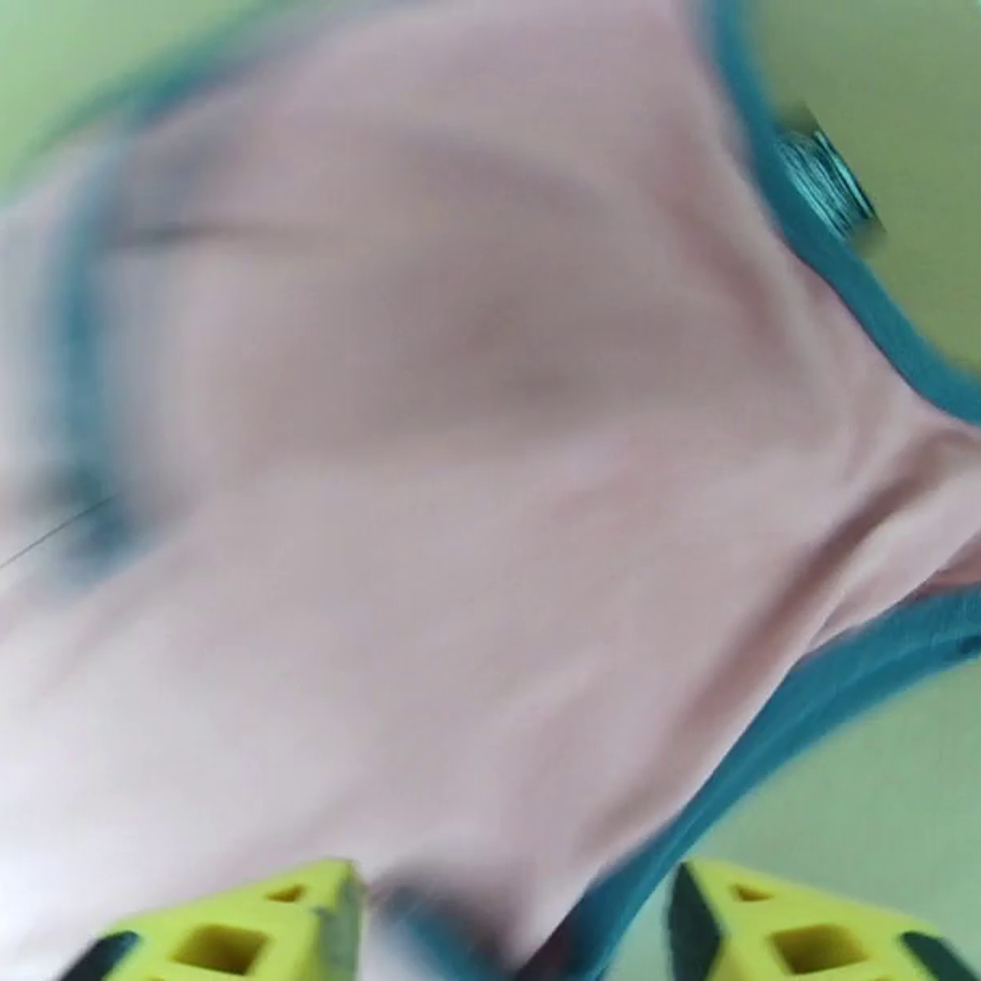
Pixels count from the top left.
Measured from the fingertips, the cloth at (496, 438) is 10.9 cm away.
